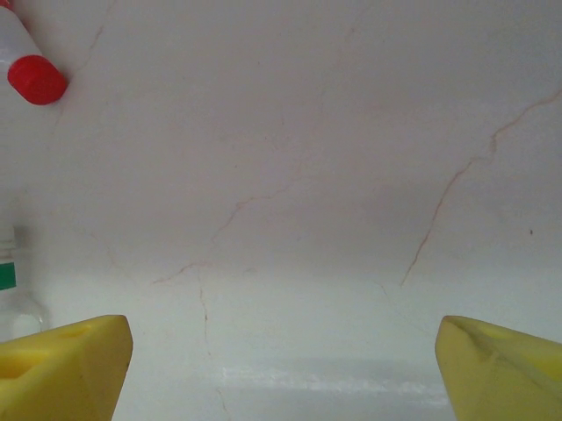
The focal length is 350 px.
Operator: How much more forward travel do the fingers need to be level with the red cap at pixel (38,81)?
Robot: ~178 millimetres
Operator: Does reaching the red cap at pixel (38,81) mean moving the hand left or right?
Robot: left
